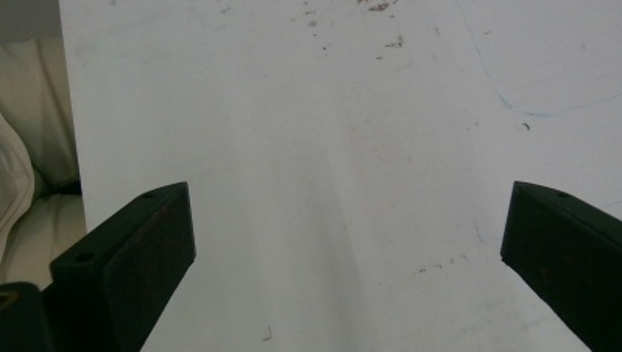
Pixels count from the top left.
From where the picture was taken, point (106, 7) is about 0.259 metres away.
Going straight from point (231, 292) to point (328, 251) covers 0.064 metres.
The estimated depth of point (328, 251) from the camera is 0.214 metres.
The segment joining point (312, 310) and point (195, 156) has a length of 0.126 metres.
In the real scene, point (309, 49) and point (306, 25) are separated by 0.020 metres, point to point.
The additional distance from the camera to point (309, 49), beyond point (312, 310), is 0.043 metres.
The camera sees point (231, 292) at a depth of 0.208 metres.
